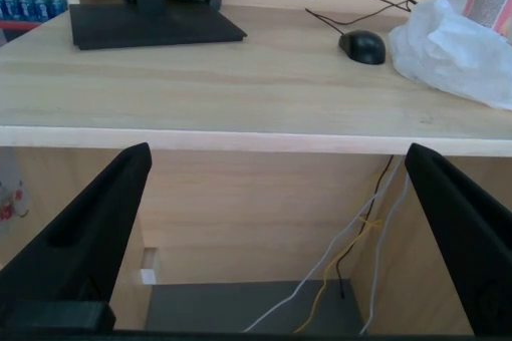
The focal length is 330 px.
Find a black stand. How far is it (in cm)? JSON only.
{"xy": [162, 21], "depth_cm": 47.3}
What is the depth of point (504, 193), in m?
0.598
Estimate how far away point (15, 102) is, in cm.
28.1
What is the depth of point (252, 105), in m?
0.310
